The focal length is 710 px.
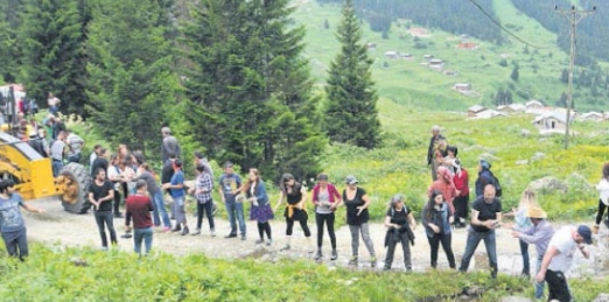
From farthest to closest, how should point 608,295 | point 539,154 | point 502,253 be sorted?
point 539,154, point 502,253, point 608,295

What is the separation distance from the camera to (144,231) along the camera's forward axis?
541 inches

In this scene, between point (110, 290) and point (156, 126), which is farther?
point (156, 126)

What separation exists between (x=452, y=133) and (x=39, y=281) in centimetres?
4677

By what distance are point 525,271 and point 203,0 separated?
1516 centimetres

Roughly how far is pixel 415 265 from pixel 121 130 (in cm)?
1413

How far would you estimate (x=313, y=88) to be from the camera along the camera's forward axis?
25277 mm

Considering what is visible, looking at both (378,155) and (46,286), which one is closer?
(46,286)

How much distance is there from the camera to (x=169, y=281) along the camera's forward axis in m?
11.1

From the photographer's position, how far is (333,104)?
4030 cm

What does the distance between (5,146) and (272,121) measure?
848 centimetres

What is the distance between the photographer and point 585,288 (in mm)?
11934

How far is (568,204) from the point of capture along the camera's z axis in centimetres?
1809

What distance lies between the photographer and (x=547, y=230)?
11372 millimetres

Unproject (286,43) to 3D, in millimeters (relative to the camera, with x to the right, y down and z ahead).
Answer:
(-627, -3720, 24574)

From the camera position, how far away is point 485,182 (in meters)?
14.7

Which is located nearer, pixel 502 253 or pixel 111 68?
pixel 502 253

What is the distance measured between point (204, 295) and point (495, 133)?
48196mm

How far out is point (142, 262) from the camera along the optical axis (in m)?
12.2

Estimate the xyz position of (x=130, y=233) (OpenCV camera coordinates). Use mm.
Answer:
(-3946, 1874, 16063)

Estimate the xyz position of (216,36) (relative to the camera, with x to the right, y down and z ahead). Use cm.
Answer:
(-296, -384, 2385)

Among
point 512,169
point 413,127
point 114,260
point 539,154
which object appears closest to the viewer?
point 114,260

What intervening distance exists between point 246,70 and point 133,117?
4.54 meters
